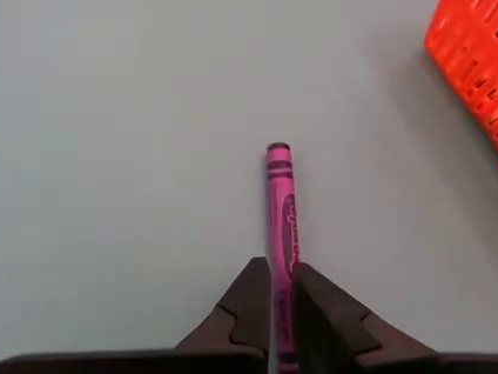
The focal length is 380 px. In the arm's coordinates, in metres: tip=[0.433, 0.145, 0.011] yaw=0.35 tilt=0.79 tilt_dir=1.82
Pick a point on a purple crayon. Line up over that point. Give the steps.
Purple crayon: at (280, 212)
Spot straight below the gripper: (281, 289)
Offset right in the image ~ -0.002 m
Offset up in the image ~ 0.024 m
Image right, in the arm's axes = (cos(yaw), sin(yaw)) = (cos(0.35), sin(0.35)) = (0.939, 0.343)
Image up, in the arm's axes = (-sin(yaw), cos(yaw)) = (-0.343, 0.939)
Move = offset right * image right + offset up * image up = -0.002 * (0.939, 0.343) + 0.024 * (-0.343, 0.939) = (-0.010, 0.022) m
Goal = tip + move = (0.433, 0.145) + (-0.010, 0.022) = (0.423, 0.167) m
Length of the move = sqrt((-0.010)**2 + 0.022**2) = 0.024 m
Lined up before moving (within 0.02 m)? 0.024 >= 0.02, so no
